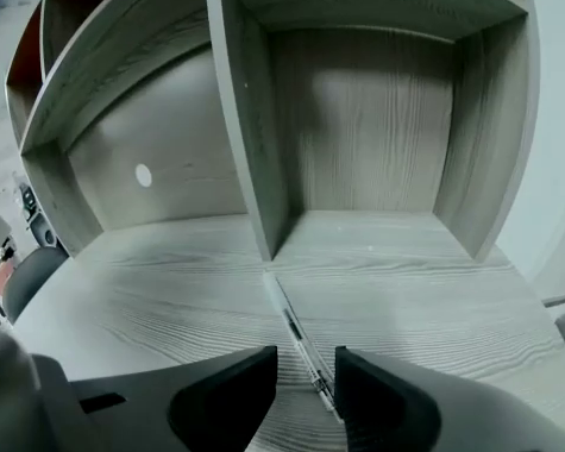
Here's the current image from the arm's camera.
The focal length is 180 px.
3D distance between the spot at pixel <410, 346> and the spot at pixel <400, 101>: 277 mm
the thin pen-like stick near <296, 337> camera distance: 112 mm
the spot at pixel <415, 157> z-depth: 214 mm
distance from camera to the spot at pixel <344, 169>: 252 mm
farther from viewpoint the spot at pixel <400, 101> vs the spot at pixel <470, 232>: the spot at pixel <400, 101>
